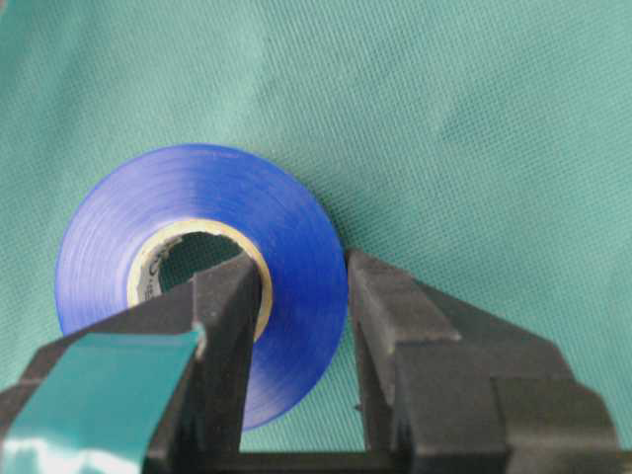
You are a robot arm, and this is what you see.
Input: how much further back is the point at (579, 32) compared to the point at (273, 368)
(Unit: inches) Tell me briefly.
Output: 0.9 inches farther.
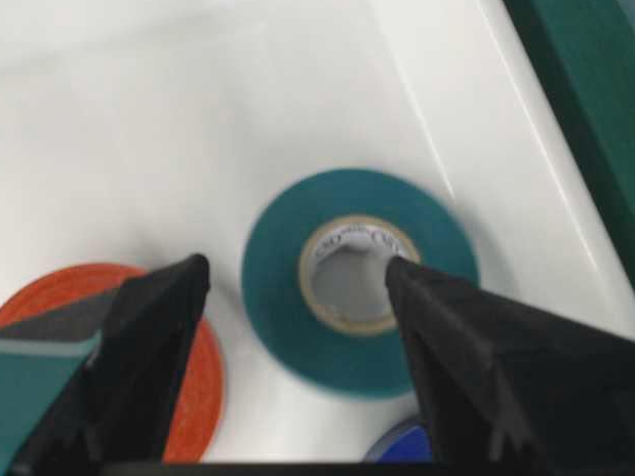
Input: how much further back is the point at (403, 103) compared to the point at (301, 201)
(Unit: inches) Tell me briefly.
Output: 1.3 inches farther.
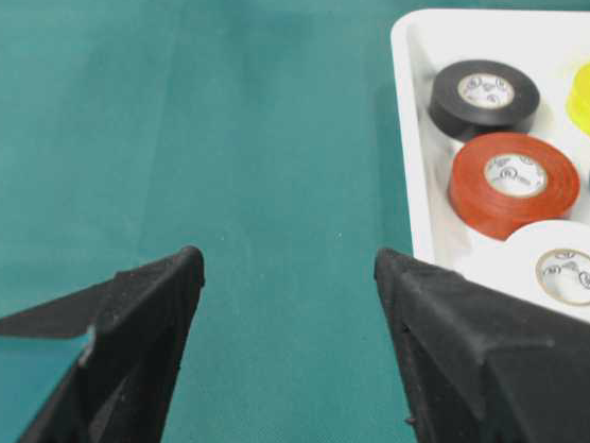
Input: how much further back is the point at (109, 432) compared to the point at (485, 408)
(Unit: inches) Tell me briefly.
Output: 1.1 inches farther.
